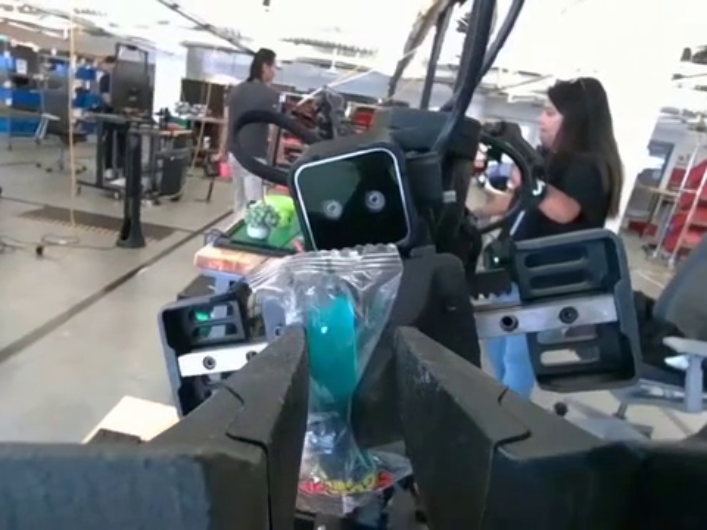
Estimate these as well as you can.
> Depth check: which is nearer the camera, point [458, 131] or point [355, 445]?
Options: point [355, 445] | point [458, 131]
point [355, 445]
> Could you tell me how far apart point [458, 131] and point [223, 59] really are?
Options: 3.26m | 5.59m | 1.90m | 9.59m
5.59m
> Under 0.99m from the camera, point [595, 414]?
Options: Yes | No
No
